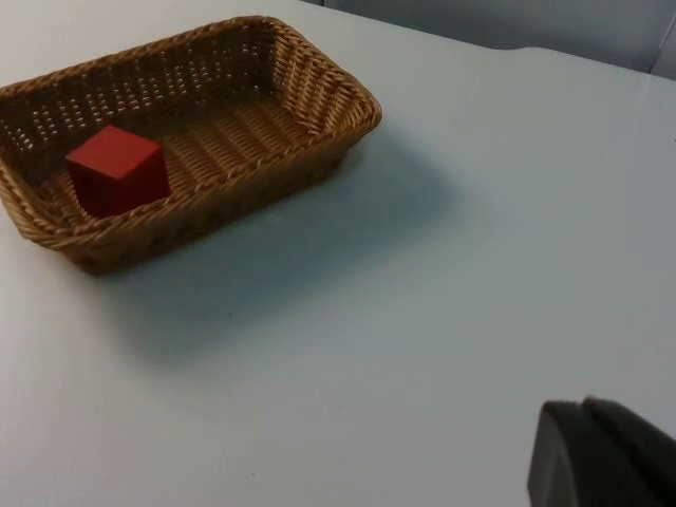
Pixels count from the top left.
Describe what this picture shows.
A brown wicker basket holding a red block sits on a pale table, with part of a dark gripper visible at the lower right.
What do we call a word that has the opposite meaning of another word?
It is called an antonym.
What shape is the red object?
A cube
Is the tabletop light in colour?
Yes, it is
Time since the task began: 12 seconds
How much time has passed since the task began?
12 seconds
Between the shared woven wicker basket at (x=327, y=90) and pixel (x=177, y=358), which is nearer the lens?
pixel (x=177, y=358)
